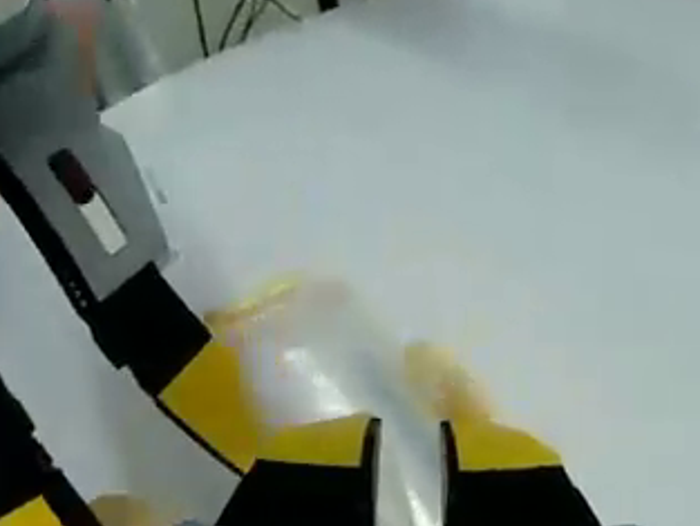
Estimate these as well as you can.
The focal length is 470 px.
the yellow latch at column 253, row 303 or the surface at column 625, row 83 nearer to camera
Measured from the camera, the closer of the yellow latch at column 253, row 303 and the surface at column 625, row 83 is the yellow latch at column 253, row 303.
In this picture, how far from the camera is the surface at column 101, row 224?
Looking through the camera, the surface at column 101, row 224 is about 35.7 centimeters away.
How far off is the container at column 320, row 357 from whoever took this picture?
The camera depth at the container at column 320, row 357 is 24.8 centimeters.
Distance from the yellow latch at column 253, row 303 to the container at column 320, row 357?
The yellow latch at column 253, row 303 lies at a distance from the container at column 320, row 357 of about 5.7 centimeters.
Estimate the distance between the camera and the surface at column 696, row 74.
The depth of the surface at column 696, row 74 is 35.6 centimeters.
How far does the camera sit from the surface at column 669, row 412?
The surface at column 669, row 412 is at a depth of 18.4 centimeters.
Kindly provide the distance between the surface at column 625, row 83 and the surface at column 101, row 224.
The distance from the surface at column 625, row 83 to the surface at column 101, row 224 is 47.8 centimeters.
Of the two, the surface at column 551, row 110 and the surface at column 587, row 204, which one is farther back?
As for the surface at column 551, row 110 and the surface at column 587, row 204, the farther away is the surface at column 551, row 110.
